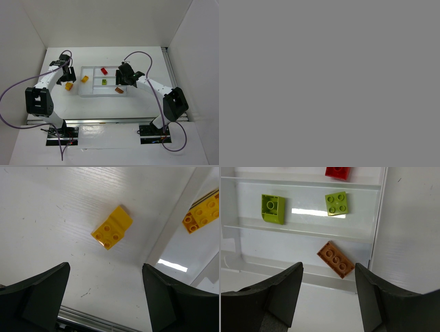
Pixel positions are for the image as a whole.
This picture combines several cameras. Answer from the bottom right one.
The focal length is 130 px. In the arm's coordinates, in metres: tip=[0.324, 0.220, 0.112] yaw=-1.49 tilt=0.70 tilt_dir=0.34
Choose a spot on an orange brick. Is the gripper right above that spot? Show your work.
Orange brick: at (335, 259)
Spot straight below the gripper: (341, 249)
Offset right in the image: about -0.009 m
Offset up in the image: about -0.017 m
Image right, in the arm's axes = (cos(yaw), sin(yaw)) = (cos(-1.49), sin(-1.49)) = (0.081, -0.997)
Image up, in the arm's axes = (-sin(yaw), cos(yaw)) = (0.997, 0.081)
Move = offset right * image right + offset up * image up = -0.009 * (0.081, -0.997) + (-0.017) * (0.997, 0.081) = (-0.018, 0.008) m
Target = tip + move = (0.324, 0.220) + (-0.018, 0.008) = (0.306, 0.228) m
Distance to move = sqrt((-0.018)^2 + 0.008^2) = 0.01970 m
Lined up (within 0.02 m)? 0.01970 < 0.02, so yes
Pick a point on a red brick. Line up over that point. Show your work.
Red brick: at (338, 172)
Spot straight below the gripper: (341, 249)
Offset right in the image: about -0.003 m
Offset up in the image: about 0.119 m
Image right, in the arm's axes = (cos(yaw), sin(yaw)) = (cos(-1.49), sin(-1.49)) = (0.081, -0.997)
Image up, in the arm's axes = (-sin(yaw), cos(yaw)) = (0.997, 0.081)
Move = offset right * image right + offset up * image up = -0.003 * (0.081, -0.997) + 0.119 * (0.997, 0.081) = (0.118, 0.013) m
Target = tip + move = (0.324, 0.220) + (0.118, 0.013) = (0.442, 0.233) m
Distance to move = sqrt(0.118^2 + 0.013^2) = 0.119 m
Already lined up (within 0.02 m)? 0.119 >= 0.02, so no
